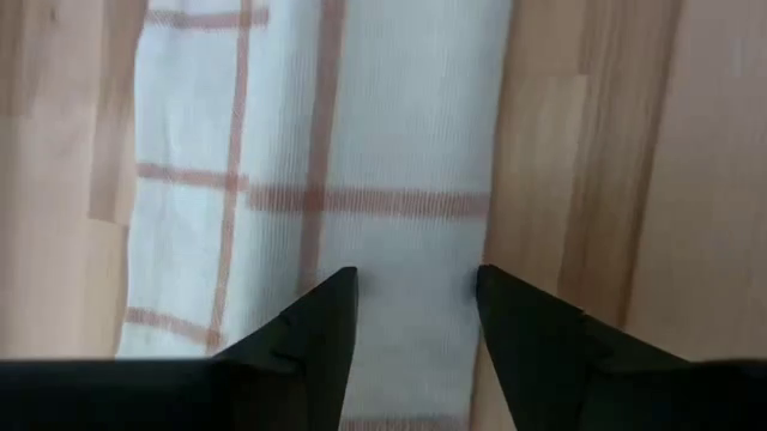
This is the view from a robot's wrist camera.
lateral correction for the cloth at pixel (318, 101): left
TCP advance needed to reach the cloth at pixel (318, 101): 4 cm
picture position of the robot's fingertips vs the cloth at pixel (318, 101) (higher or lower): lower
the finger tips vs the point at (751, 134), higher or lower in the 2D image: lower
